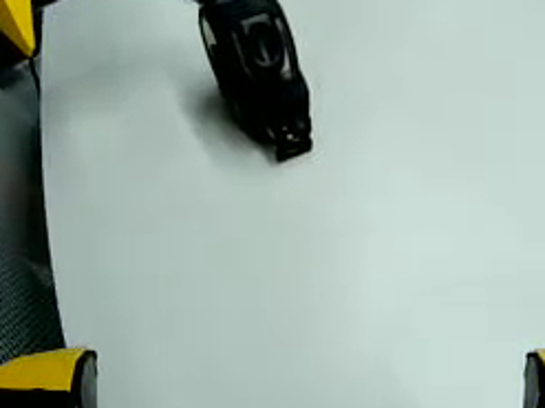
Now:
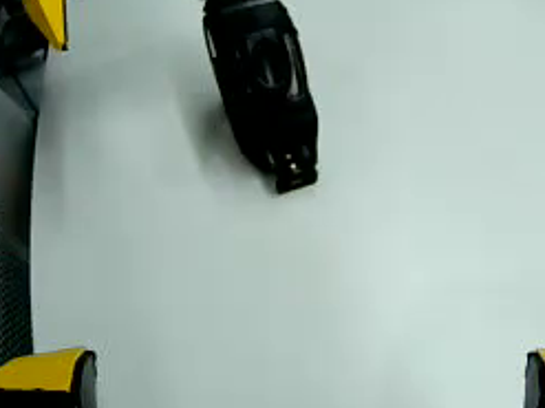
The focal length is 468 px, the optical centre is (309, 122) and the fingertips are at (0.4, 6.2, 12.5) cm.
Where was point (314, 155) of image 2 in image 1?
[308, 125]
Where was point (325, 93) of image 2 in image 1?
[311, 73]
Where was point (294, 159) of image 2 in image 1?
[290, 131]
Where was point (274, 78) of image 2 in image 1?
[269, 57]
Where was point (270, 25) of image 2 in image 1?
[262, 11]
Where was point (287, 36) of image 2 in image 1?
[278, 20]
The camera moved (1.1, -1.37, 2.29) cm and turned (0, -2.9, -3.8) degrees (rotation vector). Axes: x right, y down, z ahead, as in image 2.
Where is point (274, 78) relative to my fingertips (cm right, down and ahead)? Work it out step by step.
In image 1: (269, 57)
Lens distortion: small
Corrected for the turn = (269, 57) rotated by (0, 2.9, 3.8) degrees = (297, 55)
Shift in x = 297 - 274 = 23 px
Pixels from centre = 297 - 309 = -12 px
Depth = (focal length · move right - pixels from centre · move ahead) / shift = (468 · 1.1 - (-12) · 2.29) / 23 = (514.8 - (-27.48)) / 23 = 542.28 / 23 = 23.6 cm
Right of the camera = (x - centre x) · depth / focal length = (274 - 309) · 23.6 / 468 = -1.8 cm
Down from the camera = (y - centre y) · depth / focal length = (78 - 122) · 23.6 / 468 = -2.2 cm
From the fingertips = (right, down, depth) - fingertips = (-1.8, -2.2, 23.6) - (0.4, 6.2, 12.5) = (-2.2, -8.4, 11.1) cm
If I closed now, would that point be between the fingertips? no
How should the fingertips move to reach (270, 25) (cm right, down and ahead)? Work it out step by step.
In image 1: (262, 11)
Lens distortion: small
Corrected for the turn = (262, 11) rotated by (0, 2.9, 3.8) degrees = (293, 9)
Shift in x = 293 - 270 = 23 px
Pixels from centre = 293 - 309 = -16 px
Depth = (focal length · move right - pixels from centre · move ahead) / shift = (468 · 1.1 - (-16) · 2.29) / 23 = (514.8 - (-36.64)) / 23 = 551.44 / 23 = 24.0 cm
Right of the camera ≈ -2.1 cm
Down from the camera ≈ -5.1 cm
From the fingertips = (right, down, depth) - fingertips = (-2.1, -5.1, 24.0) - (0.4, 6.2, 12.5) = (-2.5, -11.3, 11.5) cm
If I closed now, would that point be between the fingertips? no
